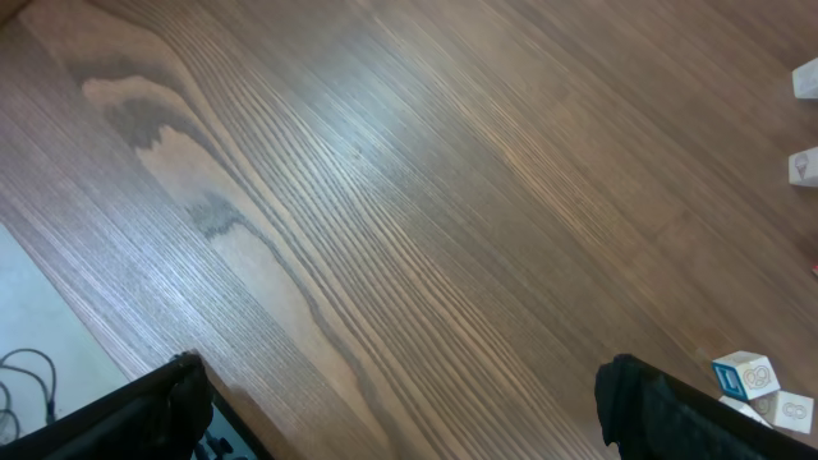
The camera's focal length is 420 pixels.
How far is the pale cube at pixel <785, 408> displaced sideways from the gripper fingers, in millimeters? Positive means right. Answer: +324
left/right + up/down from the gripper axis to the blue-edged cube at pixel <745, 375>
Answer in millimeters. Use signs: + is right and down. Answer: [+292, +198]
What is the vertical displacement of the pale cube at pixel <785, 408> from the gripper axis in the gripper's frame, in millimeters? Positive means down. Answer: +221
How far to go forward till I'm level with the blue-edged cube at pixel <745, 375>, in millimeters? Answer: 196
